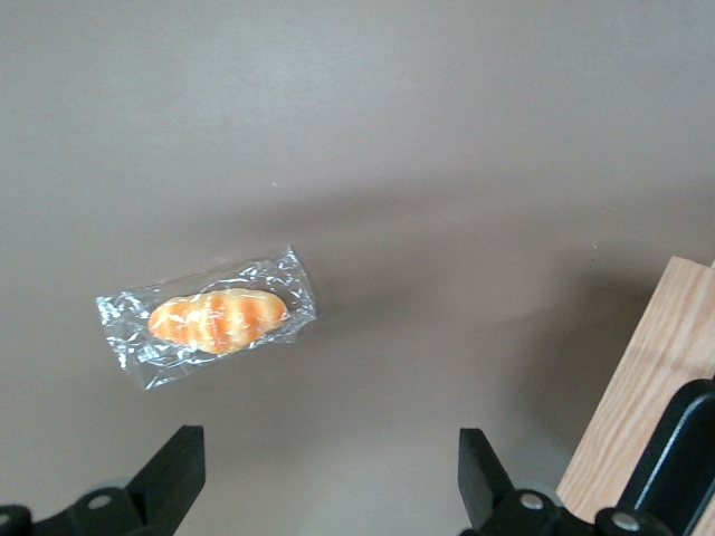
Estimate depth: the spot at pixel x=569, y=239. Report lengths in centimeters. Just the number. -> 46.8
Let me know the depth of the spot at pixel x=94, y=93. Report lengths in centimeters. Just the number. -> 36.9
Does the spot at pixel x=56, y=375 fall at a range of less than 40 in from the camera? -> yes
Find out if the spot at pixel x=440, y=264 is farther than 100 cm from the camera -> no
